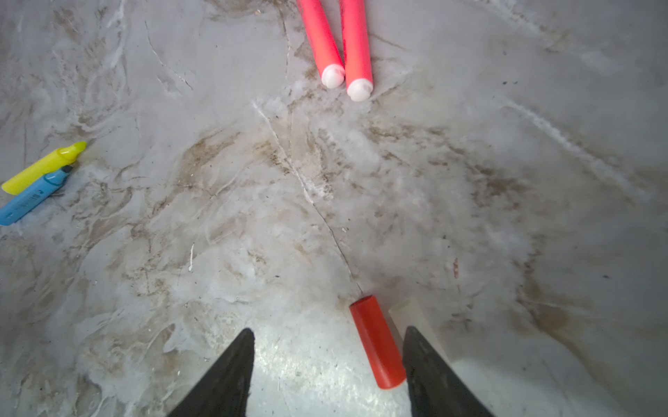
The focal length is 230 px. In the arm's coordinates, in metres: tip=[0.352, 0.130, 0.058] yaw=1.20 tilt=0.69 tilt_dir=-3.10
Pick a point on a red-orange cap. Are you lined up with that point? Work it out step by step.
Red-orange cap: at (377, 341)
Going straight down, the gripper lands at: (349, 319)
Gap right in the image ≈ 0.015 m
Gap up in the image ≈ -0.008 m
Image right, in the arm's axes = (cos(yaw), sin(yaw)) = (cos(1.20), sin(1.20)) = (0.362, 0.932)
Image up, in the arm's axes = (-sin(yaw), cos(yaw)) = (-0.932, 0.362)
Move = gap right · image right + gap up · image up = 0.015 · (0.362, 0.932) + (-0.008) · (-0.932, 0.362) = (0.013, 0.011) m
New position = tip + move = (0.352, 0.130) + (0.013, 0.011) = (0.365, 0.141) m
Distance to move = √(0.013² + 0.011²) = 0.017 m
Lined up (within 0.02 m)? 0.017 < 0.02, so yes
